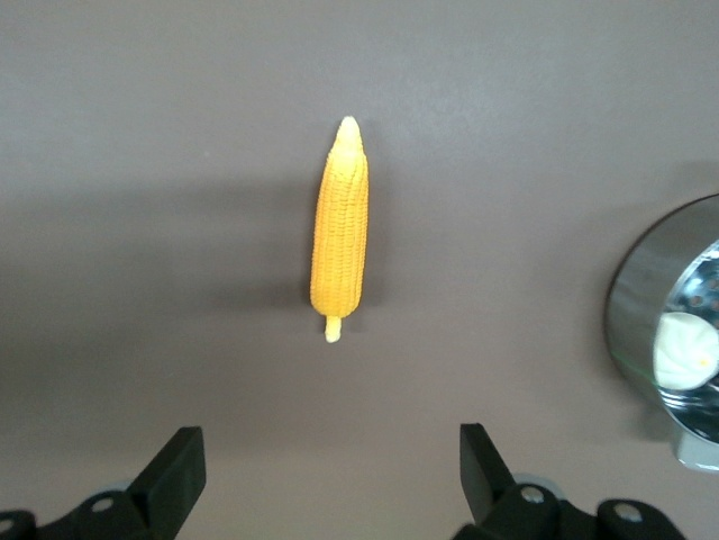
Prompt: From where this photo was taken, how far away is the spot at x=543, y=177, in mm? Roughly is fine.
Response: 405 mm

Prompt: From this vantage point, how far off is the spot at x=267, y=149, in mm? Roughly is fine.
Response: 399 mm

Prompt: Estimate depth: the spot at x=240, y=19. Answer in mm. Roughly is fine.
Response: 368 mm

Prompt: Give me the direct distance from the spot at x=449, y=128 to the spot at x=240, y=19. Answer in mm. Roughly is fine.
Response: 204 mm

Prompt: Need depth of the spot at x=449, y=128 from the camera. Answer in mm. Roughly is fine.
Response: 393 mm

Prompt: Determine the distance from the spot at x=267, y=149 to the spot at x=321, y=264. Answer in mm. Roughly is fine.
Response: 118 mm

